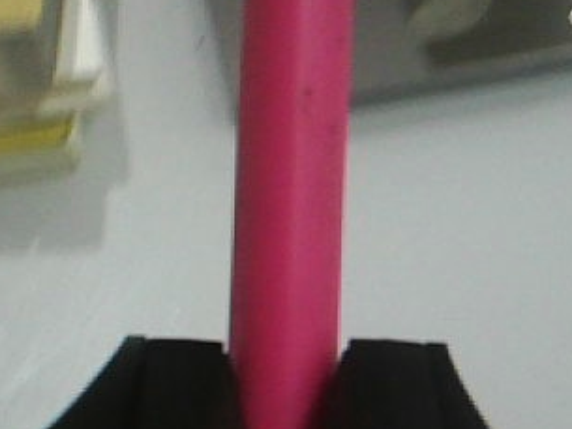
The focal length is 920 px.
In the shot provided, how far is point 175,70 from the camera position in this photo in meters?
0.399

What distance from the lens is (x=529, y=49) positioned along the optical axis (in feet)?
1.280

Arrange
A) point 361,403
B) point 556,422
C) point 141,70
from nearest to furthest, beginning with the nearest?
point 361,403 → point 556,422 → point 141,70

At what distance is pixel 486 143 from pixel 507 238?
0.048m

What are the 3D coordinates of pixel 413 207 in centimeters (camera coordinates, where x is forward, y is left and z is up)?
(34.9, -4.8, 0.3)

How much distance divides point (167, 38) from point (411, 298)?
0.171m

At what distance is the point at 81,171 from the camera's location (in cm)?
36.4

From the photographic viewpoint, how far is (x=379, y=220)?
0.346 m

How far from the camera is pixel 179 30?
416mm

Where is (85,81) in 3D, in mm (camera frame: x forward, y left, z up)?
(347, 76, 50)

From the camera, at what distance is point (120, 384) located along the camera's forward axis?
10.4 centimetres

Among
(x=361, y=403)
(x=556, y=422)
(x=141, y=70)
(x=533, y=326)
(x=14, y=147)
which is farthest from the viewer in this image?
(x=141, y=70)

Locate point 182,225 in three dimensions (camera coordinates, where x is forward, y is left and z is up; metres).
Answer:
(0.346, 0.039, -0.004)

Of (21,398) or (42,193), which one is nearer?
(21,398)

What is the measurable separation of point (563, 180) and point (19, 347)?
0.210 m

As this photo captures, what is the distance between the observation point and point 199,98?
1.273 feet

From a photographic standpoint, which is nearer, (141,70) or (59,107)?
(59,107)

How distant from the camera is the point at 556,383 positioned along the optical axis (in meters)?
0.303

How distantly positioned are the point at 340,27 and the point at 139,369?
4.9cm

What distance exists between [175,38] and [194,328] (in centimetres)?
15.3

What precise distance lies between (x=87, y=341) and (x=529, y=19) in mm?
234

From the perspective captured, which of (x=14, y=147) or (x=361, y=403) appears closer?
(x=361, y=403)

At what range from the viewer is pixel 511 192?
353 millimetres
